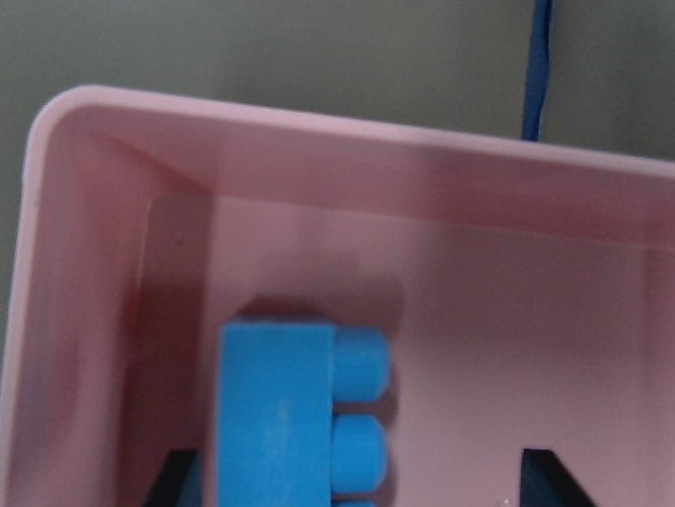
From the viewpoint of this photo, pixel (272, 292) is 24.1 cm away.
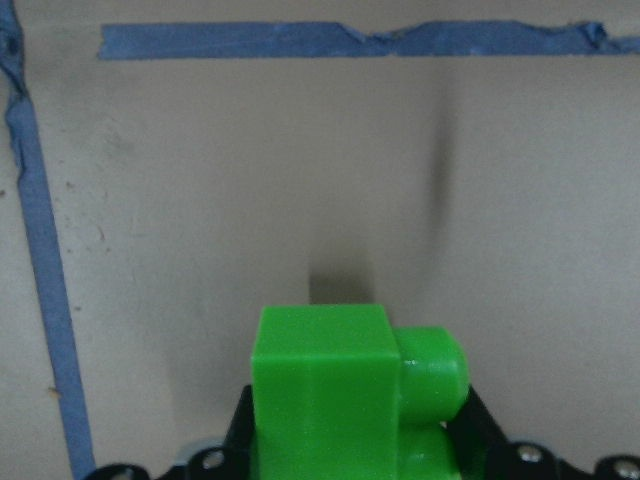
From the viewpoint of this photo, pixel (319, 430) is 12.0 cm away.
